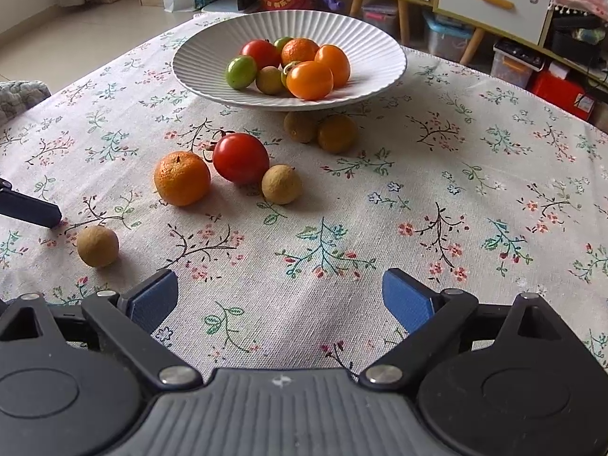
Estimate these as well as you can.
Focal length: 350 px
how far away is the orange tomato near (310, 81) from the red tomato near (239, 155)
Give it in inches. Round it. 3 inches
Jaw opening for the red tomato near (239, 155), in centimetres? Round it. 4 centimetres
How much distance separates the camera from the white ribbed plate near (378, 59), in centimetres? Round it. 30 centimetres
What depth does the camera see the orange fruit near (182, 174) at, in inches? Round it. 8 inches
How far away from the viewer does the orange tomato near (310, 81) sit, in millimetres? 246 millimetres
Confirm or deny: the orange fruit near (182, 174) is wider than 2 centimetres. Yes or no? yes
